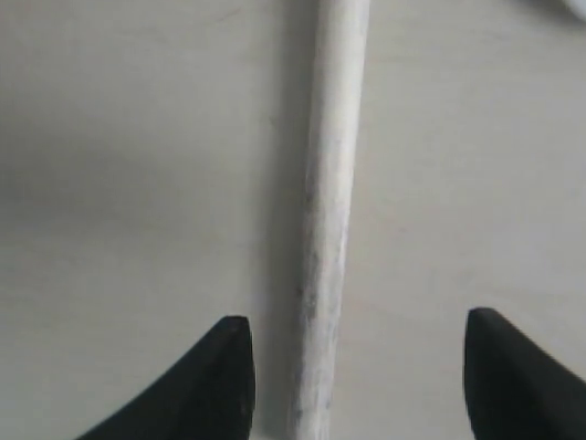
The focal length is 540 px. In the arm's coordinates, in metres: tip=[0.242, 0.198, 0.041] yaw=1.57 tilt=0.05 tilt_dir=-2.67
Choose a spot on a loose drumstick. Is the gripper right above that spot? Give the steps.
Loose drumstick: pixel (324, 212)
Spot straight below the gripper: (356, 253)
Error right in the image ≈ -0.011 m
Error up in the image ≈ 0.013 m
Image right, in the arm's axes = (cos(yaw), sin(yaw)) = (cos(1.57), sin(1.57)) = (0.001, 1.000)
Image up, in the arm's axes = (-sin(yaw), cos(yaw)) = (-1.000, 0.001)
Move = error right × image right + error up × image up = -0.011 × (0.001, 1.000) + 0.013 × (-1.000, 0.001) = (-0.013, -0.011) m
New position = tip + move = (0.242, 0.198) + (-0.013, -0.011) = (0.229, 0.187) m
Length of the move = √((-0.013)² + (-0.011)²) = 0.017 m
Lined up (within 0.02 m)? 0.017 < 0.02, so yes
